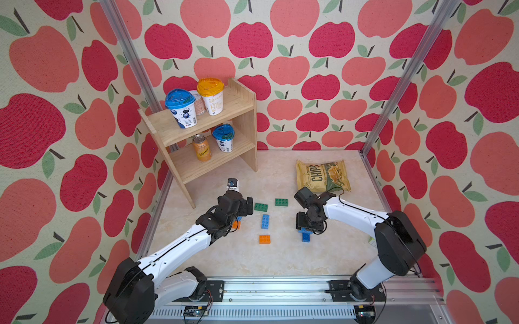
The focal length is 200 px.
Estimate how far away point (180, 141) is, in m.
0.682
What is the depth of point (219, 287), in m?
0.762
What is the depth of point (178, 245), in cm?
49.9
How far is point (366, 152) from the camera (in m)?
1.248
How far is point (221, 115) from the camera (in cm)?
76.4
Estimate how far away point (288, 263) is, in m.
0.827
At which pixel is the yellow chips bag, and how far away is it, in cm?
(320, 177), 100.8 cm
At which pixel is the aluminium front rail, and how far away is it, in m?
(291, 298), 0.749 m
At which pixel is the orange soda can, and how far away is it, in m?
(203, 152), 0.848 m
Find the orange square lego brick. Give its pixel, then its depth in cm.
(263, 239), 87.1 cm
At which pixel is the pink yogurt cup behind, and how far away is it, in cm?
(200, 108), 74.8 cm
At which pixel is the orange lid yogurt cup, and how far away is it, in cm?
(214, 107), 72.9 cm
